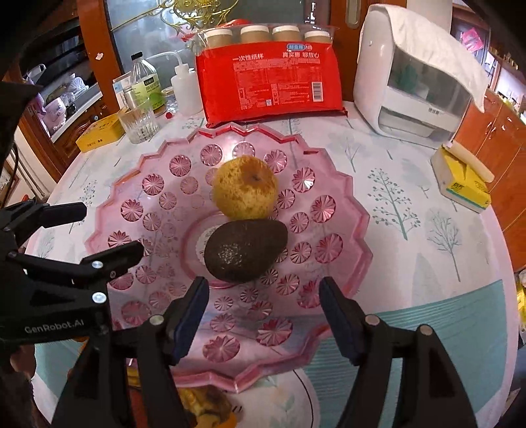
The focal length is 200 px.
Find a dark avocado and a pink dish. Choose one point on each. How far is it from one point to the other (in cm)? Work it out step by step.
Dark avocado: pixel (242, 249), depth: about 16.3 cm
Pink dish: pixel (265, 326), depth: about 14.3 cm
Offset across the image: about 6.2 cm
Depth offset = 16.3 - 14.3 = 2.0 cm
Straight-line distance = sqrt(offset across the image^2 + depth offset^2) = sqrt(6.2^2 + 2.0^2) = 6.5 cm
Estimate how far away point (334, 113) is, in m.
0.380
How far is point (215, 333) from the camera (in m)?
0.142
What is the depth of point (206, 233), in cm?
22.8
